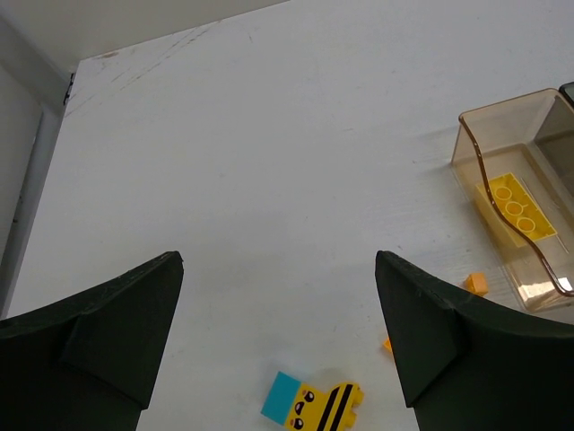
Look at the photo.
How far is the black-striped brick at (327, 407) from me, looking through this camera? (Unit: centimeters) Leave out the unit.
24.3

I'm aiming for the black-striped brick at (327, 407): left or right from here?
right

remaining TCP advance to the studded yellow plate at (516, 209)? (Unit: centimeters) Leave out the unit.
10.4

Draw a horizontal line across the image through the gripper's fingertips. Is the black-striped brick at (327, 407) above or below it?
below

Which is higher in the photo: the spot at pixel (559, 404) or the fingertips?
the fingertips

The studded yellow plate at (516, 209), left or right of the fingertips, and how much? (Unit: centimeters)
right: 19.2

